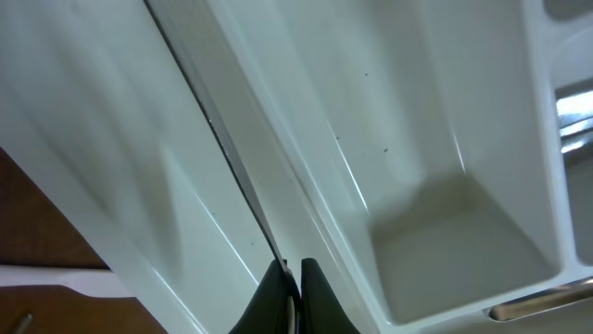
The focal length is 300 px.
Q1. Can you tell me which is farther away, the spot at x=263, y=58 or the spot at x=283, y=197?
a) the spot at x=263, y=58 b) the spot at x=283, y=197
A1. b

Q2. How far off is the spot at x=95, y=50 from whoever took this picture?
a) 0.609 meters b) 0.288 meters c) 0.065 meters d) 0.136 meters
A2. d

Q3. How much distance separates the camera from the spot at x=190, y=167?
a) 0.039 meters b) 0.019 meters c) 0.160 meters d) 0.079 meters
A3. c

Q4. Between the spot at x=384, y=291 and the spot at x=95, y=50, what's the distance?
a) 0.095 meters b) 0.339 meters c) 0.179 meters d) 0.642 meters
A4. c

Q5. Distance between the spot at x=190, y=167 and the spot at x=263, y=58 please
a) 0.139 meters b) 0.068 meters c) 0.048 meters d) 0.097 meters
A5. b

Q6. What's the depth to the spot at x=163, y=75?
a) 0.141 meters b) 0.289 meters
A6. a

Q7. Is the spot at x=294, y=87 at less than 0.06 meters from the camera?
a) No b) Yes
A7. a

